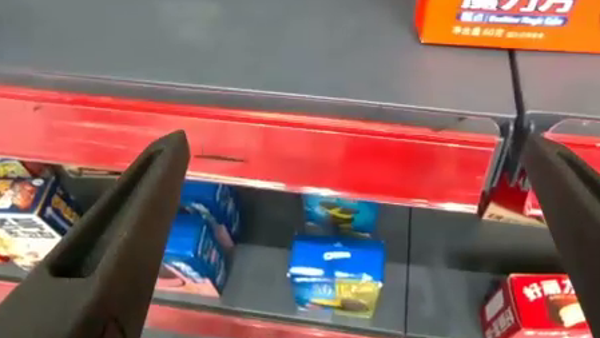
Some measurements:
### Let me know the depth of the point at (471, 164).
The depth is 19.8 centimetres.

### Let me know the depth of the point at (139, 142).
The depth is 22.6 centimetres.

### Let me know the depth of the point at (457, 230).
The depth is 61.4 centimetres.

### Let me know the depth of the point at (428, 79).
The depth is 20.5 centimetres.

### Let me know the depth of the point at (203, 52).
The depth is 22.7 centimetres.

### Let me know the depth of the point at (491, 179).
The depth is 20.3 centimetres.

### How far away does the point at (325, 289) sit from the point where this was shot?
The point at (325, 289) sits about 49.0 centimetres away.

